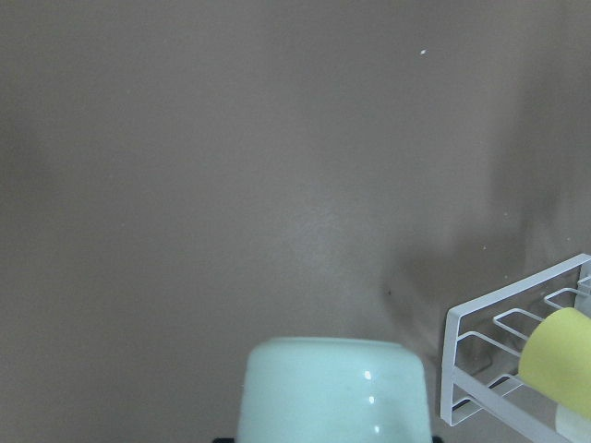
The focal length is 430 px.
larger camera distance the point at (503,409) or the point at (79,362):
The point at (503,409).
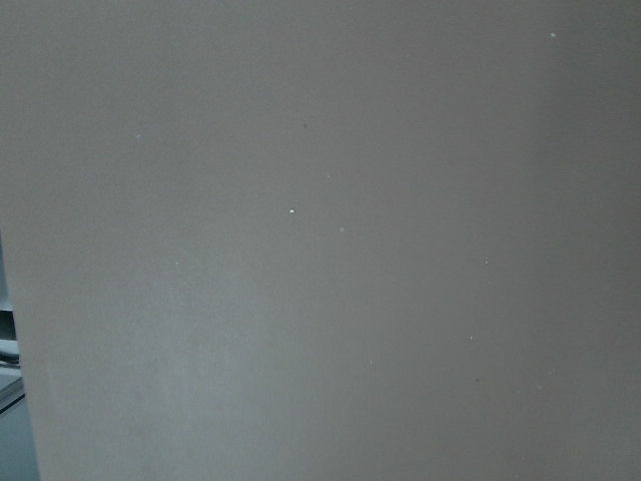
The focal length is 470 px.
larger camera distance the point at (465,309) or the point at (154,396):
The point at (154,396).
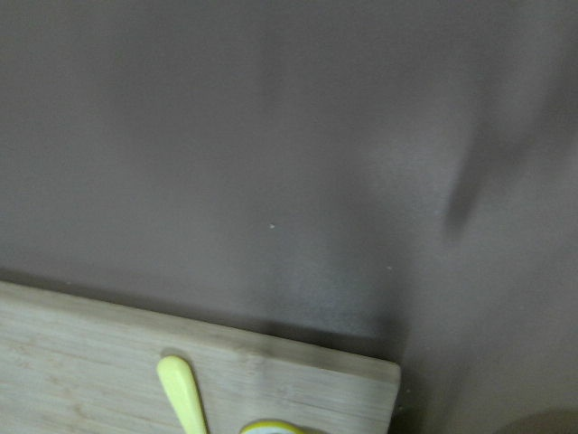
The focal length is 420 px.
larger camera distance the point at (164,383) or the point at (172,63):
The point at (164,383).
